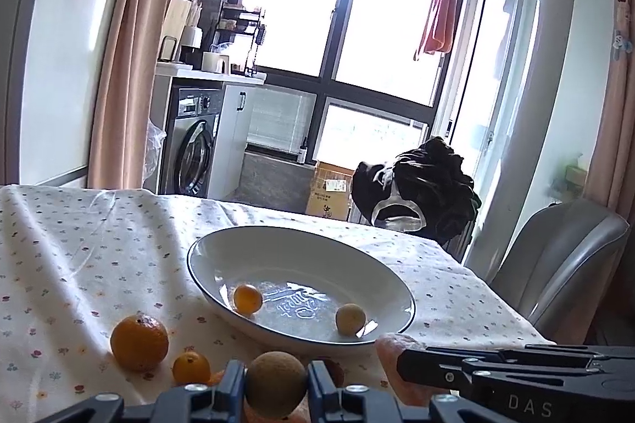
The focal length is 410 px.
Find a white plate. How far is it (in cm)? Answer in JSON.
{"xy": [227, 248], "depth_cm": 40.0}
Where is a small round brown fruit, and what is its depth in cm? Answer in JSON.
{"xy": [274, 384], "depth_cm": 13.1}
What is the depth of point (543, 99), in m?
1.068
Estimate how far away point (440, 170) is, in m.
1.247
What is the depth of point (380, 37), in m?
2.425
